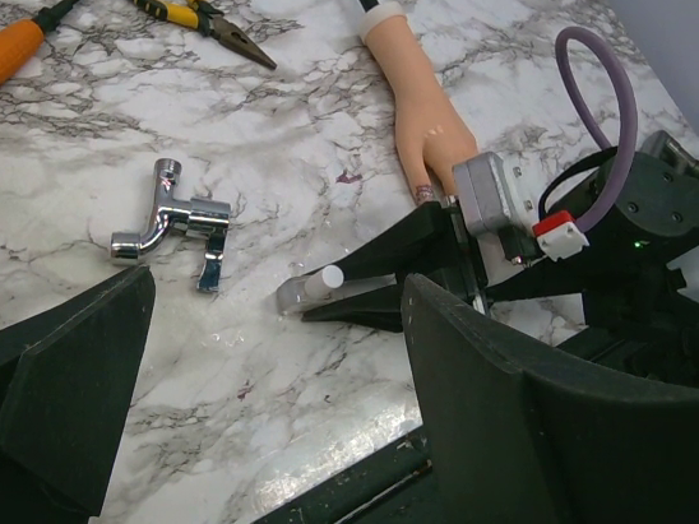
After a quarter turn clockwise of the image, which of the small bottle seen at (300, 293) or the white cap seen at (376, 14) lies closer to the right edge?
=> The white cap.
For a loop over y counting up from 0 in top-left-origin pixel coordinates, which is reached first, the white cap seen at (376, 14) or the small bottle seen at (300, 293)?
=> The white cap.
